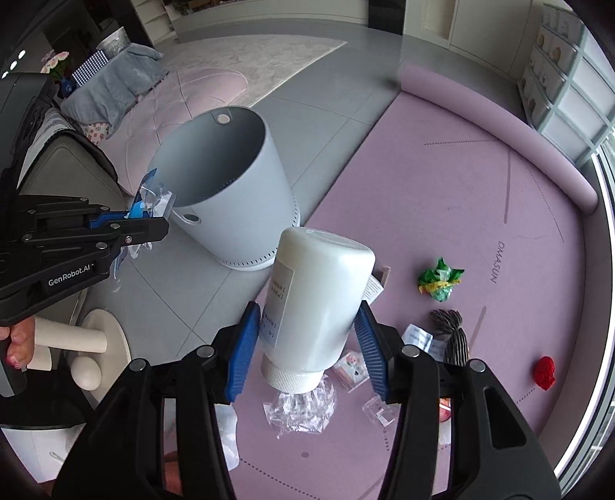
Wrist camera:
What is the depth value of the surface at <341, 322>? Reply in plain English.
In camera coordinates, the surface at <341, 322> has a depth of 10.0 centimeters.
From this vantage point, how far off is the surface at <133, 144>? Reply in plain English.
The scene depth at the surface at <133, 144> is 64.8 centimeters.
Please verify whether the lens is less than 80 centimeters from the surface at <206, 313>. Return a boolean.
True
